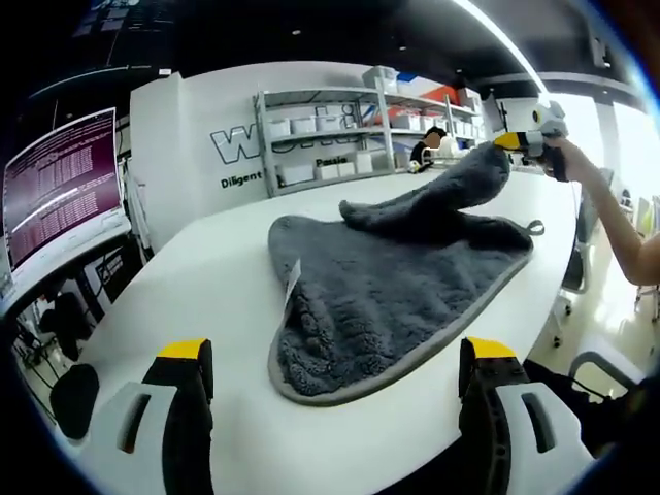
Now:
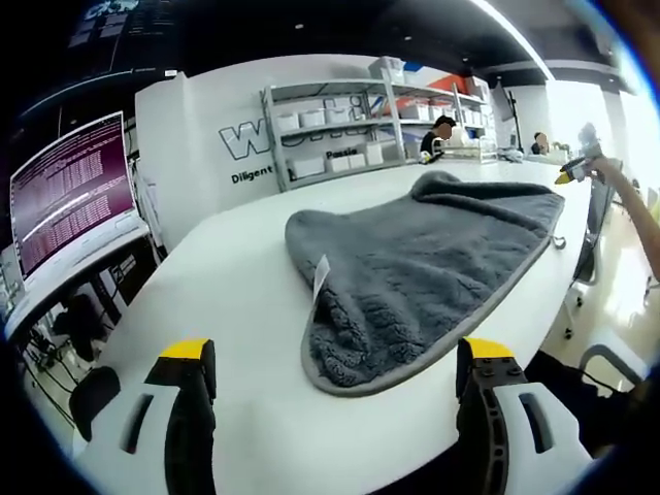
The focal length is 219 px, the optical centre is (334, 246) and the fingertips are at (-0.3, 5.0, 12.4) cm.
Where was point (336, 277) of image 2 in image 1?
[311, 283]
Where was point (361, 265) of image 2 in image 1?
[339, 272]
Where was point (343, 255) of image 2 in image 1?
[323, 261]
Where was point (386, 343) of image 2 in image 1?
[353, 354]
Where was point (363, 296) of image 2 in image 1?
[337, 304]
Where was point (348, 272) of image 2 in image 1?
[324, 279]
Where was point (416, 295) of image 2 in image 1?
[391, 304]
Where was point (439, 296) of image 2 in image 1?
[415, 305]
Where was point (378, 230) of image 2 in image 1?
[361, 237]
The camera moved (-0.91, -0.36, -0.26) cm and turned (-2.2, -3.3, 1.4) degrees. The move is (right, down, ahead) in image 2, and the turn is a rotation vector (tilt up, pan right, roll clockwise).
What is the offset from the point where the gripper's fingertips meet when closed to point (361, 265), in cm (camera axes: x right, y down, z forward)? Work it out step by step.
Match in image 1: (339, 272)
Lens distortion: small
With the camera's turn undone = (339, 272) rotated by (2.2, 3.3, -1.4) degrees = (352, 263)
Disparity in x = 352 - 361 = -9 px, too small to triangulate
Depth: about 24.2 cm
Right of the camera = (x - centre x) * depth / focal length = (361 - 334) * 24.2 / 219 = 3.0 cm
Down from the camera = (y - centre y) * depth / focal length = (265 - 246) * 24.2 / 219 = 2.1 cm
From the fingertips = (right, down, depth) - fingertips = (3.0, 2.1, 24.2) - (-0.3, 5.0, 12.4) = (3.3, -2.9, 11.8) cm
Between the fingers? no
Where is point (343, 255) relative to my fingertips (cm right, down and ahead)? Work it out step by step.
Match in image 1: (323, 261)
Lens distortion: small
With the camera's turn undone = (323, 261) rotated by (2.2, 3.3, -1.4) degrees = (336, 253)
Disparity in x = 336 - 343 = -7 px, too small to triangulate
Depth: about 27.1 cm
Right of the camera = (x - centre x) * depth / focal length = (343 - 334) * 27.1 / 219 = 1.1 cm
Down from the camera = (y - centre y) * depth / focal length = (255 - 246) * 27.1 / 219 = 1.1 cm
From the fingertips = (right, down, depth) - fingertips = (1.1, 1.1, 27.1) - (-0.3, 5.0, 12.4) = (1.4, -3.9, 14.7) cm
Between the fingers? no
